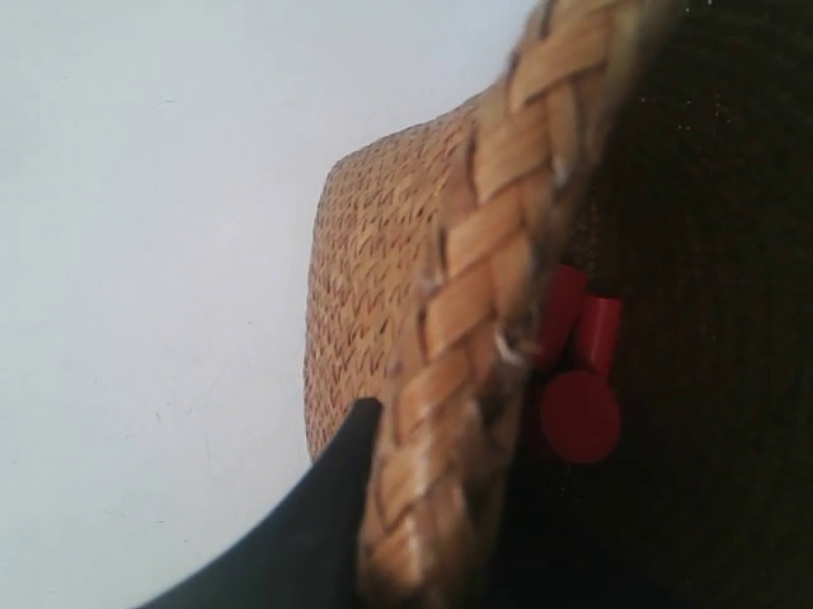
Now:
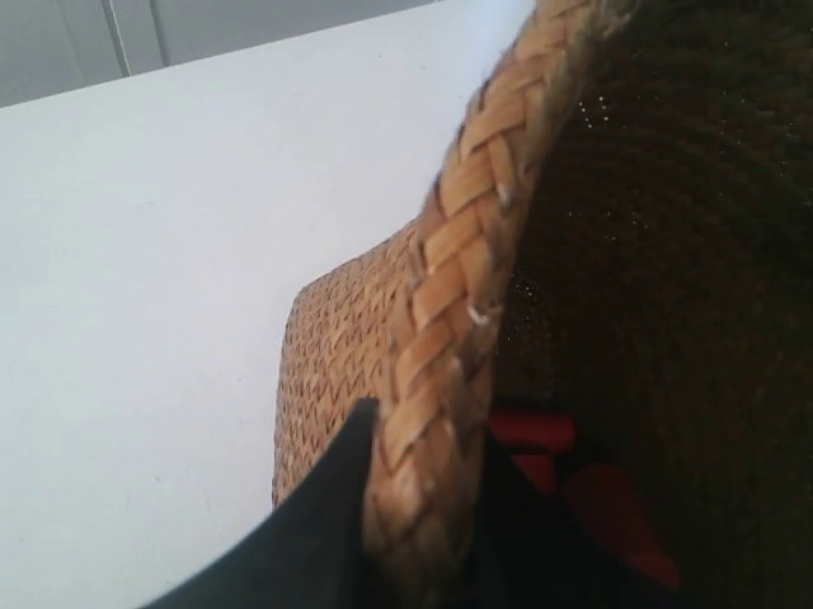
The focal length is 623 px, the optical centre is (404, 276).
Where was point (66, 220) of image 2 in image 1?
[82, 94]
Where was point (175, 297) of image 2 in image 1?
[198, 209]
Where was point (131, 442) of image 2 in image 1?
[143, 364]
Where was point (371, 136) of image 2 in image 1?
[426, 48]
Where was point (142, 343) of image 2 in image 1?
[160, 256]
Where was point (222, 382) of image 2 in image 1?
[241, 313]
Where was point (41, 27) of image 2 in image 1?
out of view
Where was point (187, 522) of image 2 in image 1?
[195, 455]
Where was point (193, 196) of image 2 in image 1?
[224, 89]
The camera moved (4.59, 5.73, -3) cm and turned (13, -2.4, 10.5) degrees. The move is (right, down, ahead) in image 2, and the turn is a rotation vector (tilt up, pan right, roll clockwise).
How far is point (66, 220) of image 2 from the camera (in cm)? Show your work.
Same point in image 1: (82, 94)
Lens distortion: small
Without the rotation = (82, 94) rotated by (-13, 2.4, -10.5) degrees = (109, 297)
Parallax in y = 297 - 220 = 77 px
Pixels from centre = 297 - 276 = 21 px
Depth = (focal length · move down - pixels from centre · move ahead) / parallax = (623 · 5.73 - 21 · (-3)) / 77 = (3569.79 - (-63)) / 77 = 3632.79 / 77 = 47.2 cm
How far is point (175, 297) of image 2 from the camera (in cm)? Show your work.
Same point in image 1: (198, 209)
Lens distortion: small
Without the rotation = (198, 209) rotated by (-13, 2.4, -10.5) degrees = (229, 386)
Parallax in y = 386 - 297 = 89 px
Pixels from centre = 386 - 276 = 110 px
Depth = (focal length · move down - pixels from centre · move ahead) / parallax = (623 · 5.73 - 110 · (-3)) / 89 = (3569.79 - (-330)) / 89 = 3899.79 / 89 = 43.8 cm
